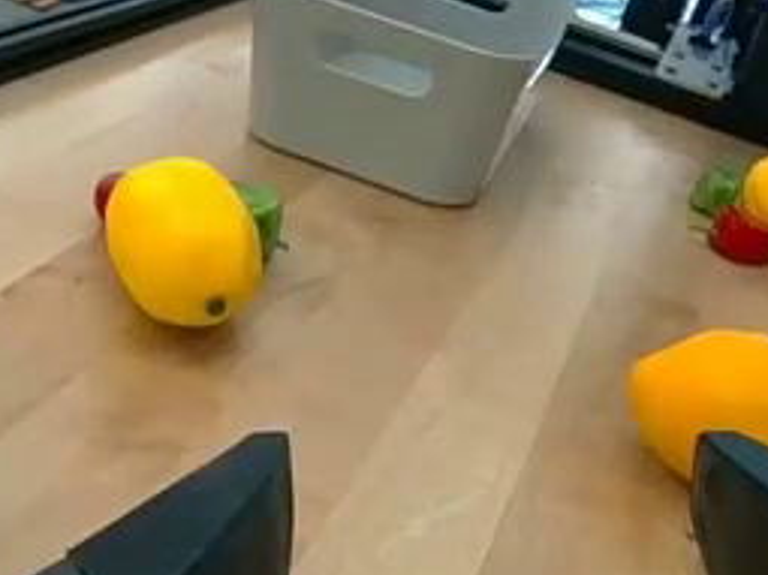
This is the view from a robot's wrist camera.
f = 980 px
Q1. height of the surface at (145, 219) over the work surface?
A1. 3.8cm.

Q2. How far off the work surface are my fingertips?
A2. 13.1cm.

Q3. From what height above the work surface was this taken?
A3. 20.2cm.

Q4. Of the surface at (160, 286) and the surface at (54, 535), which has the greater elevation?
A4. The surface at (160, 286).

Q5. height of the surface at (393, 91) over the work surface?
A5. 5.0cm.

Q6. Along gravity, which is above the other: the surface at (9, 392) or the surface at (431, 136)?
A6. The surface at (431, 136).

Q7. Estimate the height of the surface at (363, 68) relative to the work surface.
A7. 5.6cm.

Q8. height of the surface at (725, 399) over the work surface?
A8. 4.1cm.

